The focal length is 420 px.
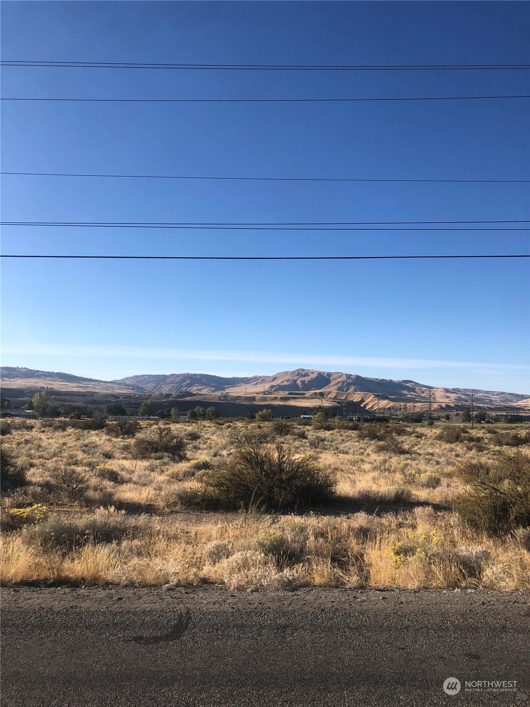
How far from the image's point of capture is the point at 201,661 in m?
3.86

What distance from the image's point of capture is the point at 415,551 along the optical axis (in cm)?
686

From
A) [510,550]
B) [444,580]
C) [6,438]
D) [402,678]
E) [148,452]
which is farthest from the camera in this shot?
[6,438]

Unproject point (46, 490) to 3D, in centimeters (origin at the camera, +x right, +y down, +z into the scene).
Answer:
(-689, 431, 1335)

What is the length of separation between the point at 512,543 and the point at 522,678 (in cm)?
434

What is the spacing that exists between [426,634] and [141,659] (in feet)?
9.30

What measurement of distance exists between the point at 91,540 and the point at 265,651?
4.54m

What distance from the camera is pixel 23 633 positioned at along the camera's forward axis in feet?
14.5

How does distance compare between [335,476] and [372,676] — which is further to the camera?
[335,476]

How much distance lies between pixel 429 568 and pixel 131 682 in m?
4.44

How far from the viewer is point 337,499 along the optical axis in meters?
13.3

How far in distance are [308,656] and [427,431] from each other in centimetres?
5324

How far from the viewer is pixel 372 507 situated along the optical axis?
12727 mm

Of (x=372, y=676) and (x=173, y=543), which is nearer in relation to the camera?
(x=372, y=676)

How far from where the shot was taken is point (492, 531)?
8391 millimetres

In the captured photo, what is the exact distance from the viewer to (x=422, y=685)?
3.55m

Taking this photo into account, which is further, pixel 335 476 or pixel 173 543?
pixel 335 476

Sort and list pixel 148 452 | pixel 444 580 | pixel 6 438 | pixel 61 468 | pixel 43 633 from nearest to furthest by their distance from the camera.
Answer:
pixel 43 633, pixel 444 580, pixel 61 468, pixel 148 452, pixel 6 438

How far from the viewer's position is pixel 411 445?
33.1 m

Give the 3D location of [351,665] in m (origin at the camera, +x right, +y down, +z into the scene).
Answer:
(0.78, 2.80, 3.80)

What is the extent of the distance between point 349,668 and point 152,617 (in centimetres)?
225

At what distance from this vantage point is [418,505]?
41.8ft

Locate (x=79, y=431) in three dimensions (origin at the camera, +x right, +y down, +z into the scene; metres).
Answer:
(-17.56, 7.41, 40.06)
